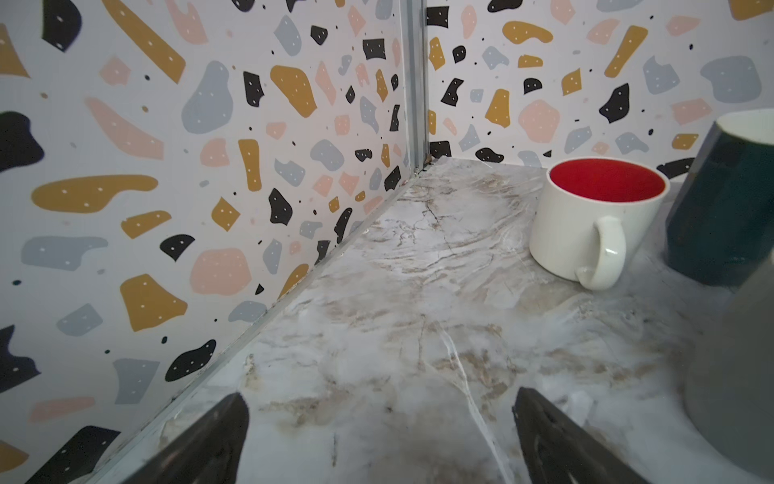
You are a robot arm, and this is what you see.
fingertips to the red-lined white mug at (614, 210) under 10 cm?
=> no
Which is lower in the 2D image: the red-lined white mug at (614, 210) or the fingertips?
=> the fingertips
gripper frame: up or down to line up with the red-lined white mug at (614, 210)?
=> up
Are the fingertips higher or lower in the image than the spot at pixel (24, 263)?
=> lower
